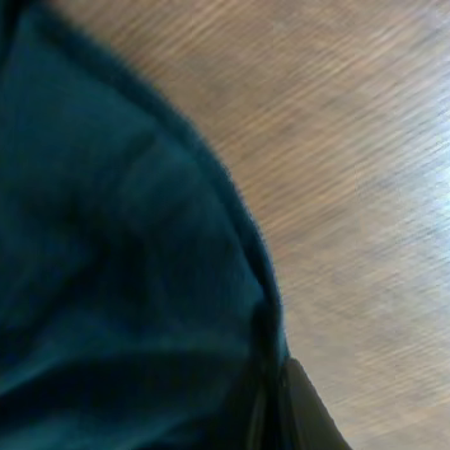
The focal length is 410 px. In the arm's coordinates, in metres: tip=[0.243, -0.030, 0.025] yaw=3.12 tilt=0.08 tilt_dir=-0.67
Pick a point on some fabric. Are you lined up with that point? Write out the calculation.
Fabric: pixel (76, 336)
Where the gripper would land: (277, 297)
Gap right in the image ≈ -0.068 m
Gap up in the image ≈ -0.018 m
Image right, in the arm's axes = (cos(yaw), sin(yaw)) = (cos(3.12), sin(3.12)) = (-1.000, 0.022)
Image up, in the arm's axes = (-sin(yaw), cos(yaw)) = (-0.022, -1.000)
Move = gap right · image right + gap up · image up = -0.068 · (-1.000, 0.022) + (-0.018) · (-0.022, -1.000) = (0.068, 0.017) m
Goal = tip + move = (0.243, -0.030) + (0.068, 0.017) = (0.311, -0.013) m
Distance to move = √(0.068² + 0.017²) = 0.070 m
Lined up (within 0.02 m)? 0.070 ≥ 0.02, so no
